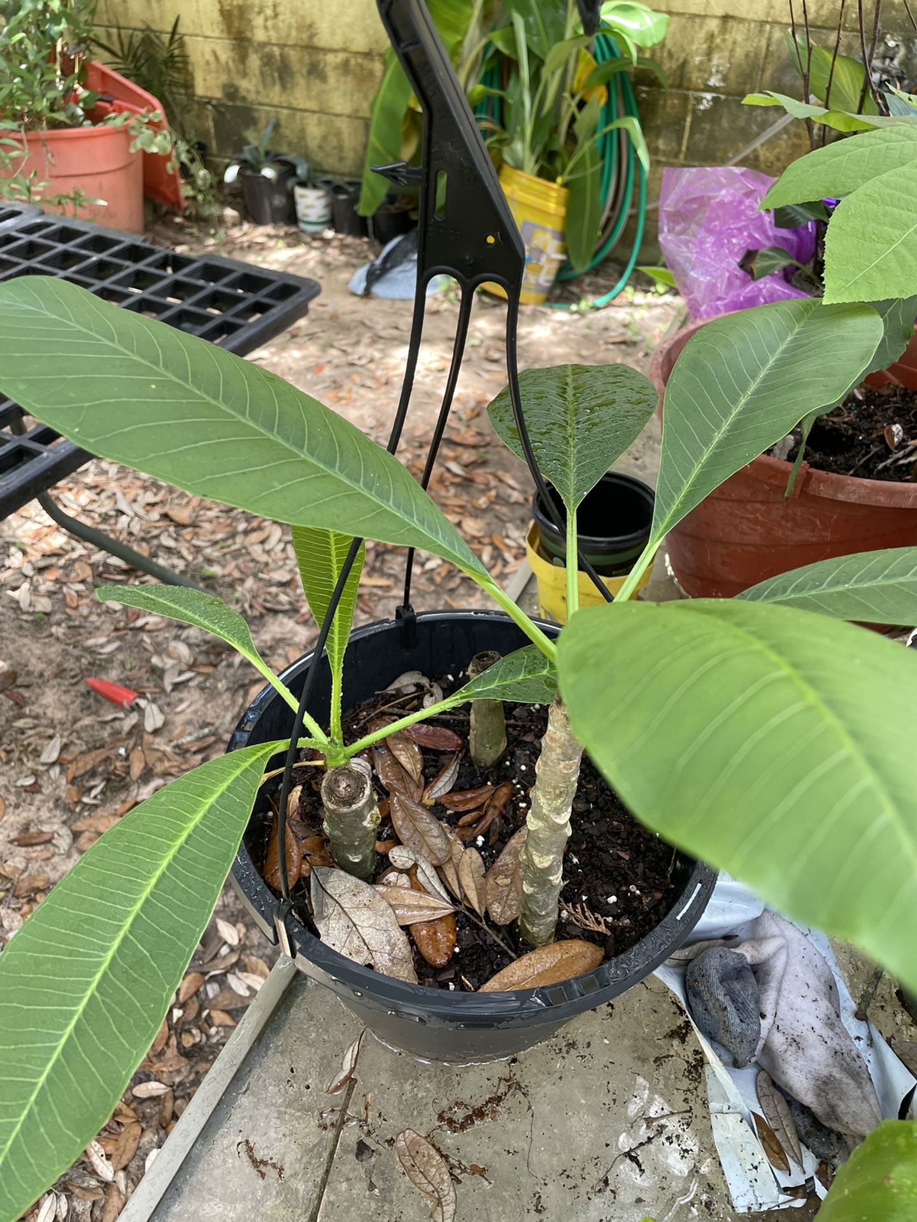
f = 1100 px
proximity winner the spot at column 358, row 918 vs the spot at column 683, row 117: the spot at column 358, row 918
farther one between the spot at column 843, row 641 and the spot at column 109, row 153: the spot at column 109, row 153
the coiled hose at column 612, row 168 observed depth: 1.88 m
